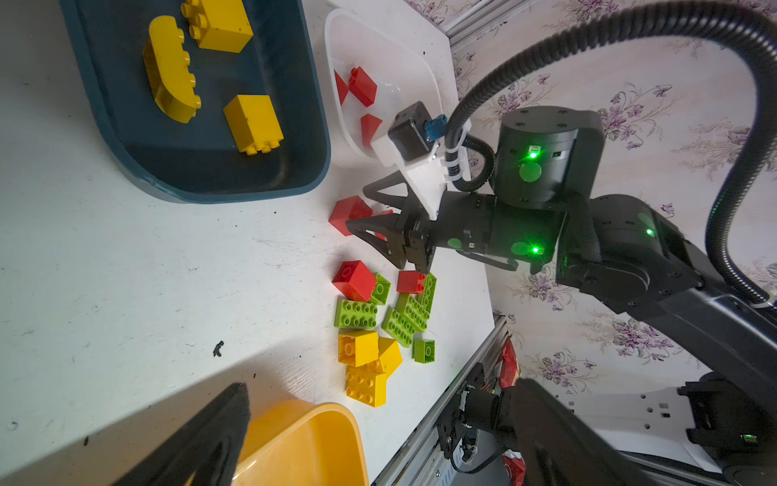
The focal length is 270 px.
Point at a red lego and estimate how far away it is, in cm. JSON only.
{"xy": [354, 280], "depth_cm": 32.3}
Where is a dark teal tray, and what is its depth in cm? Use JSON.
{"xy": [184, 163], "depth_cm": 22.8}
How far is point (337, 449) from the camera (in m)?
0.274
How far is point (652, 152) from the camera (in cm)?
54.8
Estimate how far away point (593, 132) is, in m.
0.185
